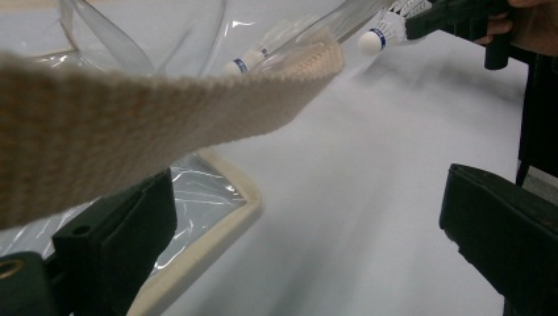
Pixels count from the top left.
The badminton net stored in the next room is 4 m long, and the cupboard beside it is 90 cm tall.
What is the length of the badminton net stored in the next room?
The badminton net stored in the next room is 4 m long.
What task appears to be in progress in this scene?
Shuttlecocks appear to be being handled with grippers near a clear plastic bag, possibly to pack or unpack them.
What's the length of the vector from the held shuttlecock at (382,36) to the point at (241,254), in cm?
28.1 cm
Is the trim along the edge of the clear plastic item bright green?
No, the trim along the edge of the clear plastic item is cream or beige.
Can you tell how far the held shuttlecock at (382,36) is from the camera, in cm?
31.6 cm
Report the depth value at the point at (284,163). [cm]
21.4 cm
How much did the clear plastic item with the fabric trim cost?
The photo cannot show what the clear plastic item cost.
